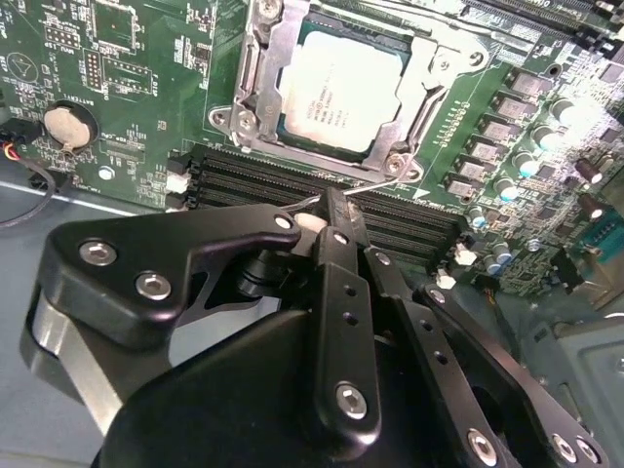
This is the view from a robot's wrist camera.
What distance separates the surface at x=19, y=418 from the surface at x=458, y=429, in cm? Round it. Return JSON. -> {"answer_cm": 14}
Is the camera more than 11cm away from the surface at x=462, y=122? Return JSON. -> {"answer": true}
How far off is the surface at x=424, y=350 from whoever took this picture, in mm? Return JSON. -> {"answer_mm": 84}
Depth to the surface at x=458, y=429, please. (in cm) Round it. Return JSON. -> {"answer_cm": 7}
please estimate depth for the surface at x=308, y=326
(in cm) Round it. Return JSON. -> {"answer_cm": 8}
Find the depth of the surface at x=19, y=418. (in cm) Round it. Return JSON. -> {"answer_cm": 13}
